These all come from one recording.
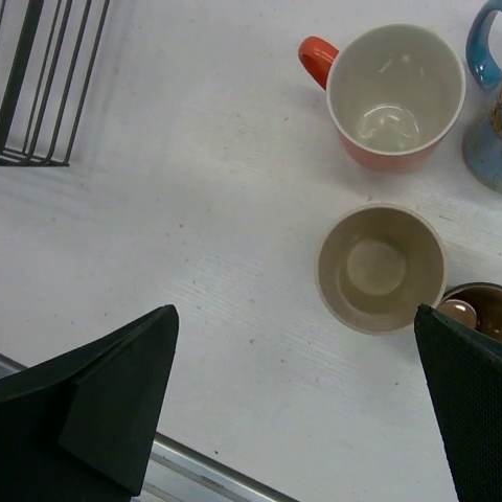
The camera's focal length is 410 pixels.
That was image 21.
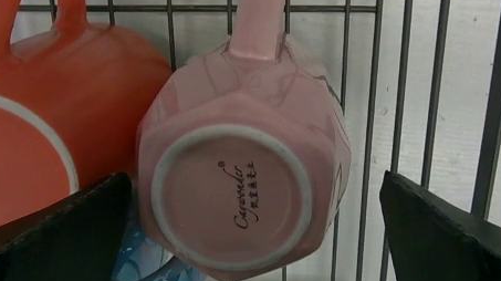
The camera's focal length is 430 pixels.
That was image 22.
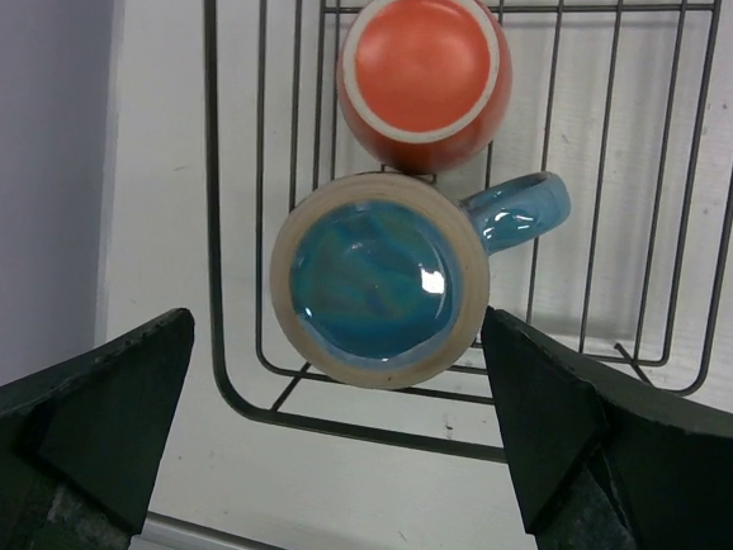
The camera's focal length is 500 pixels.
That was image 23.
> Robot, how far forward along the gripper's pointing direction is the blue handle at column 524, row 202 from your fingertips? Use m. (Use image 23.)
about 0.061 metres
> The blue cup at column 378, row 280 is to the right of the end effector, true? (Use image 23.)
yes
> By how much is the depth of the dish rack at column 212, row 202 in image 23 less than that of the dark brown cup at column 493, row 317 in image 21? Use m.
0.071 metres
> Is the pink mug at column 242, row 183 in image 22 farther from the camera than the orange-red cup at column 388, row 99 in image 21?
no
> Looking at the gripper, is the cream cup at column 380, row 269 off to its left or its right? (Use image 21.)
right
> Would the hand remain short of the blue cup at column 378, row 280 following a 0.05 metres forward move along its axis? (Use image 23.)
no
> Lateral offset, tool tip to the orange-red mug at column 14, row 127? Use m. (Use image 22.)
left: 0.071 metres
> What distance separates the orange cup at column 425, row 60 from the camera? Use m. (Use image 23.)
about 0.178 metres
